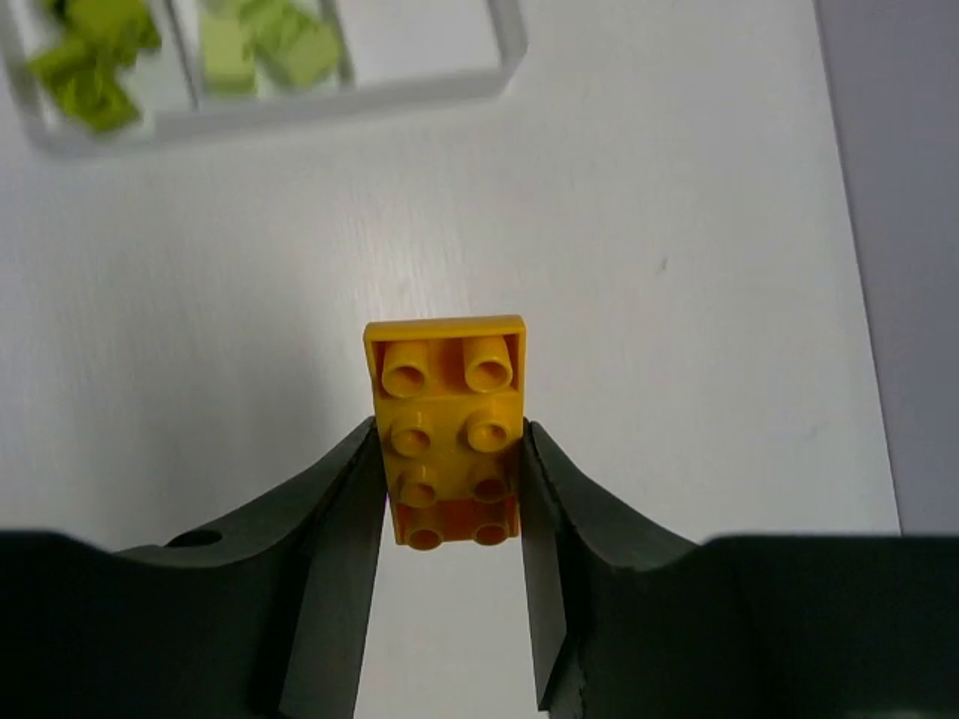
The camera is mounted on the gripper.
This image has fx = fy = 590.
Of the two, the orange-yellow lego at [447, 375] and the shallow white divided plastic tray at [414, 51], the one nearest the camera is the orange-yellow lego.
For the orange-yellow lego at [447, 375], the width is 3.1 cm.
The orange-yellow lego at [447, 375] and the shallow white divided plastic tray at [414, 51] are 30.2 cm apart.
